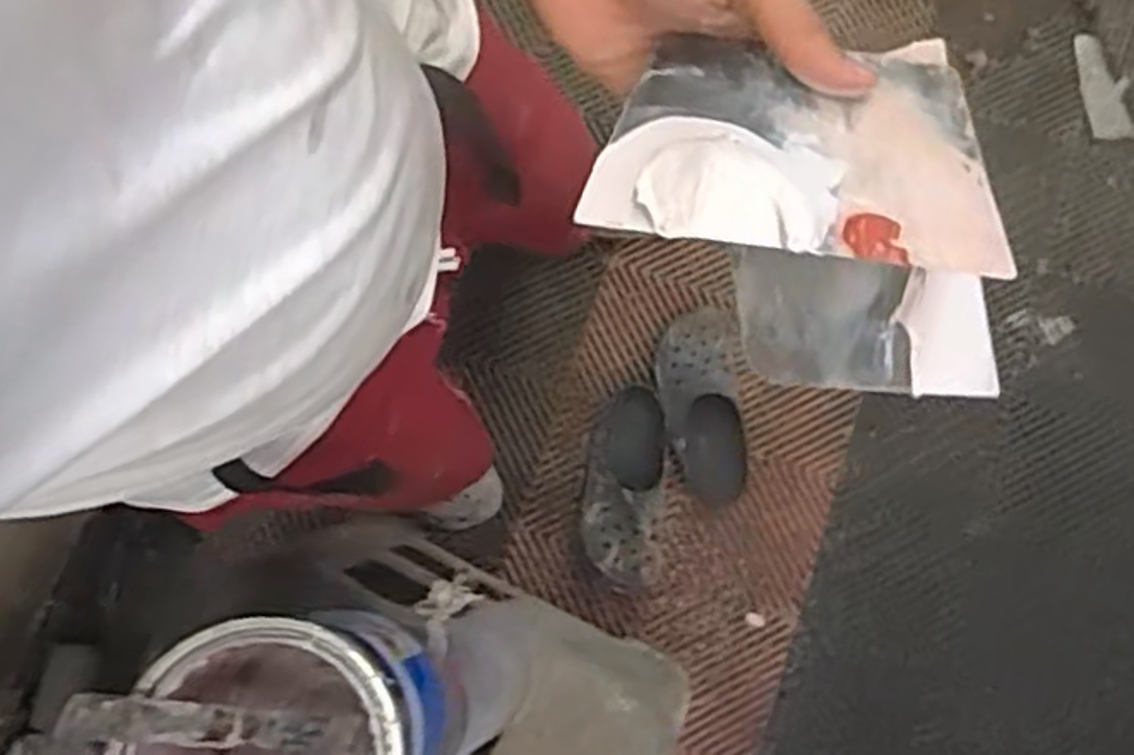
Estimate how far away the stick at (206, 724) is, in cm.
63.6
